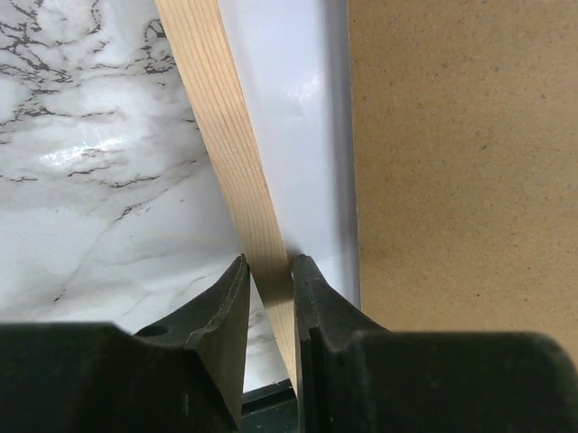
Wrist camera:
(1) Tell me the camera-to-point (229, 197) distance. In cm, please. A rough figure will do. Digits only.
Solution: 13
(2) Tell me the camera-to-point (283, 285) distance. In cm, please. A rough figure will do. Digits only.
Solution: 15
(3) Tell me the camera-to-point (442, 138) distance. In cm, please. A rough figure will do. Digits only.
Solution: 13
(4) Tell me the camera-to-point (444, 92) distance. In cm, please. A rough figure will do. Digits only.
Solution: 13
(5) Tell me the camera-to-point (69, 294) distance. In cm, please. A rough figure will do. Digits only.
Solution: 15
